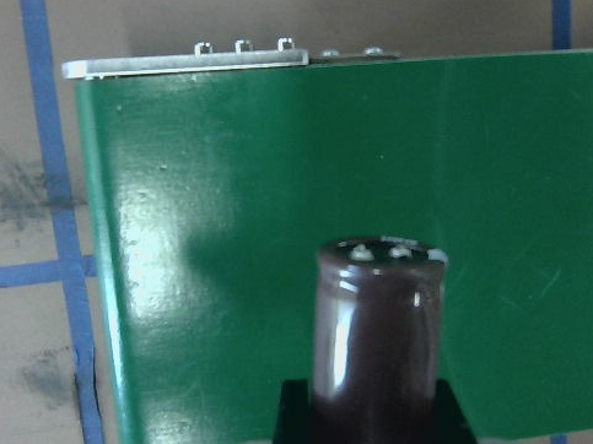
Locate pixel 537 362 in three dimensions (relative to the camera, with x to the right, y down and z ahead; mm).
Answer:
(94, 55, 220)

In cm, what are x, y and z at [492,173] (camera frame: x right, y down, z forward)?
(7.3, -1.8, 20.7)

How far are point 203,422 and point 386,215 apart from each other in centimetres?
10.1

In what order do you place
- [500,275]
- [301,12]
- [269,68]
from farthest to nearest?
[301,12]
[500,275]
[269,68]

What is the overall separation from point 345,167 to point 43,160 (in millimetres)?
143

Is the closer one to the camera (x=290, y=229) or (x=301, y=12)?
(x=290, y=229)

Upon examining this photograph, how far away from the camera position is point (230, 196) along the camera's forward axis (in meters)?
0.200

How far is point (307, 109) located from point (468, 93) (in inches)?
2.30

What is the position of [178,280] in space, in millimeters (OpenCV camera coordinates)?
(-42, 21, 204)

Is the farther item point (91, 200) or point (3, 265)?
point (3, 265)

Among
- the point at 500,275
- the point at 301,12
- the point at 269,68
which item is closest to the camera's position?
the point at 269,68

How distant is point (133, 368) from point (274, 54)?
12.2 centimetres

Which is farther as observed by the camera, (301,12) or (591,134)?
(301,12)

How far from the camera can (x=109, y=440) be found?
0.285 meters

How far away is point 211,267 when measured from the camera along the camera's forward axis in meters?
0.204

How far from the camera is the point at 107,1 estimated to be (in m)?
0.250

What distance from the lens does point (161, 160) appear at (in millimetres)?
196

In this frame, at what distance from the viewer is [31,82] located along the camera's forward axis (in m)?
0.253

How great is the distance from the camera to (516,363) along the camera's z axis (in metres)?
0.219

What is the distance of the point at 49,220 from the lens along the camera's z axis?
264mm

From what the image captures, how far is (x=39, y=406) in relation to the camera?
279mm

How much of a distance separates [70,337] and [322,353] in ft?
0.593

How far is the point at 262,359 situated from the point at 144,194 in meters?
0.073
